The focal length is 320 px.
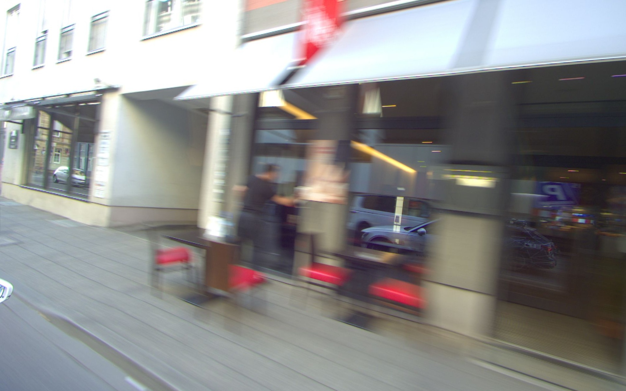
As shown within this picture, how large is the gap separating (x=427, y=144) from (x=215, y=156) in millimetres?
5800

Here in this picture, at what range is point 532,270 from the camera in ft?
20.9

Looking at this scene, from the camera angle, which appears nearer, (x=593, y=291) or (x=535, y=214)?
(x=593, y=291)

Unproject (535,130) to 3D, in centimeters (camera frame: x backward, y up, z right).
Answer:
(-336, 74, 231)

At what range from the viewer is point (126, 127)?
7.57m

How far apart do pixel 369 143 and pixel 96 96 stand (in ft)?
23.6

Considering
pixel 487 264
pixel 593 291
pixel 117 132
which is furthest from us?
pixel 117 132

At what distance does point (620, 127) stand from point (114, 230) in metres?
8.82

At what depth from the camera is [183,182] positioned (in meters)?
9.02

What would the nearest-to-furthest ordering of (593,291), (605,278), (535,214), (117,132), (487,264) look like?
(487,264)
(605,278)
(593,291)
(117,132)
(535,214)

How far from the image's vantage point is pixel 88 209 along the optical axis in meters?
7.91

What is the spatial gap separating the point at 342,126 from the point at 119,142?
5822mm

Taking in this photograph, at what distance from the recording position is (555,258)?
6227 millimetres

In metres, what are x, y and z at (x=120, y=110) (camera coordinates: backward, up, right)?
(-7.41, 2.09, -4.47)

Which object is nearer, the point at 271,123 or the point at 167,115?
the point at 271,123

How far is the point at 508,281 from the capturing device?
6.58 m

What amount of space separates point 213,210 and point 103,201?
3.69m

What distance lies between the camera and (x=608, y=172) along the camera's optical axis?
4.60 m

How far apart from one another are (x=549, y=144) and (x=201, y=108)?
7356 millimetres

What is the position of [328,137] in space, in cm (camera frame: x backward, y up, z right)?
(-443, 89, 20)

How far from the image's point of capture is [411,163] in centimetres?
1261

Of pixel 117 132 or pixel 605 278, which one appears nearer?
pixel 605 278

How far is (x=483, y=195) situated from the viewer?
3.42m
